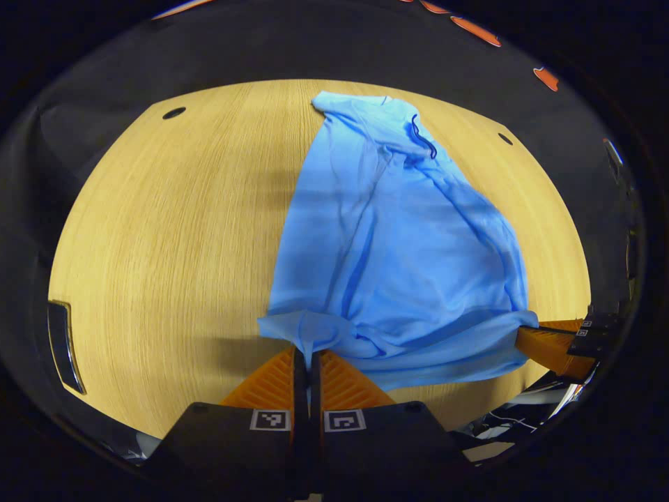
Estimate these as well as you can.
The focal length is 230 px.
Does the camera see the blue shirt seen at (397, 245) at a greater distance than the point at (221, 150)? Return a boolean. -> false
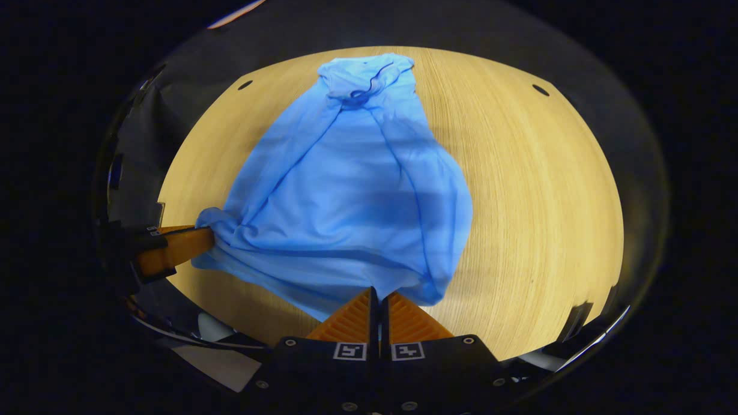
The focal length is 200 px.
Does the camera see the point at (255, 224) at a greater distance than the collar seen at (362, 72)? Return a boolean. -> false
